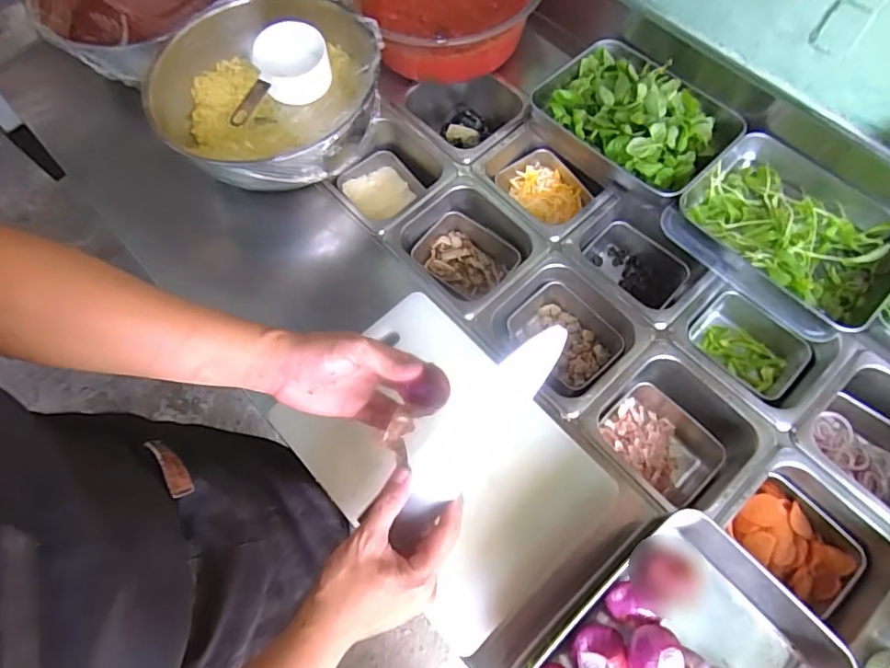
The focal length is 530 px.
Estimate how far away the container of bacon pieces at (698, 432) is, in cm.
66.5
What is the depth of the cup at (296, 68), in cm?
70.0
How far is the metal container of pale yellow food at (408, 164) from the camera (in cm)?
81.2
